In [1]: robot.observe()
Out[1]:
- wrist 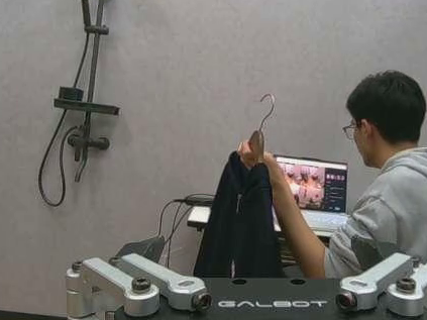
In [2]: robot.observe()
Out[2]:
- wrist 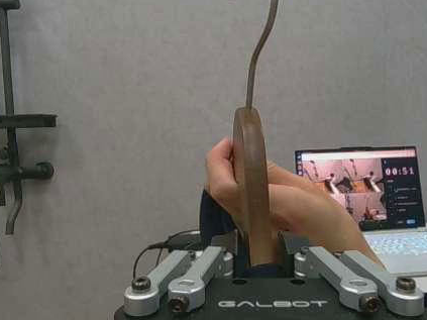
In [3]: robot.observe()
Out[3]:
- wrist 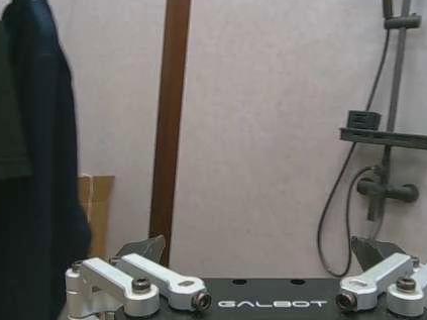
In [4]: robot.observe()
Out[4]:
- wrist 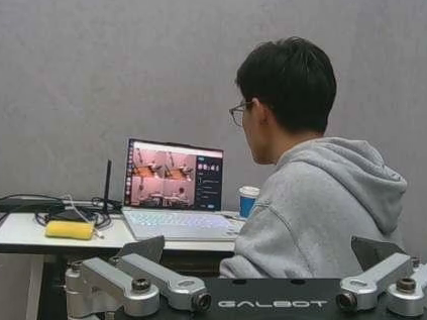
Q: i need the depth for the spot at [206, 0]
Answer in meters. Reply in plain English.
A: The camera is 1.52 m from the spot at [206, 0].
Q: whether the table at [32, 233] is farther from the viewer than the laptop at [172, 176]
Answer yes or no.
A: No.
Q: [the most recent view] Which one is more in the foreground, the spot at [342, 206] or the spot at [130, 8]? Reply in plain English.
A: The spot at [342, 206] is closer to the camera.
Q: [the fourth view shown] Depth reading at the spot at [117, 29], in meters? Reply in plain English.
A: Depth: 1.44 m.
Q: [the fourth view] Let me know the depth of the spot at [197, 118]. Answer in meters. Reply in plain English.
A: The spot at [197, 118] sits about 1.57 m away.
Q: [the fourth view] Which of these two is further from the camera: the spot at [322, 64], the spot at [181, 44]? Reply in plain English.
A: Farther: the spot at [181, 44]
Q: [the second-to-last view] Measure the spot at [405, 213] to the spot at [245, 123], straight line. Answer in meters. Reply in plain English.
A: Estimated: 0.70 m.
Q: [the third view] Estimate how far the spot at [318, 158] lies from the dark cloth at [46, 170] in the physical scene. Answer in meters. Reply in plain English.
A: I get 1.11 m.
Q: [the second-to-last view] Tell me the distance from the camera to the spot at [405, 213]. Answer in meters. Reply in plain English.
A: The spot at [405, 213] sits about 1.22 m away.
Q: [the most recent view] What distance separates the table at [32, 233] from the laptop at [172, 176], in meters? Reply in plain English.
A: Estimated: 0.48 m.
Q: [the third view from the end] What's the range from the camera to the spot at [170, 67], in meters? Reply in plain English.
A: About 1.26 m from the camera.
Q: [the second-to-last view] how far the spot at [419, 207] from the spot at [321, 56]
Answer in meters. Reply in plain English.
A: About 0.61 m apart.
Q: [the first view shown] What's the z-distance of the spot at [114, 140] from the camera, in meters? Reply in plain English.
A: 1.94 m or so.
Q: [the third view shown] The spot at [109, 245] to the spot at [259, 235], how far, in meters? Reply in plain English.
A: Roughly 1.02 m in a straight line.
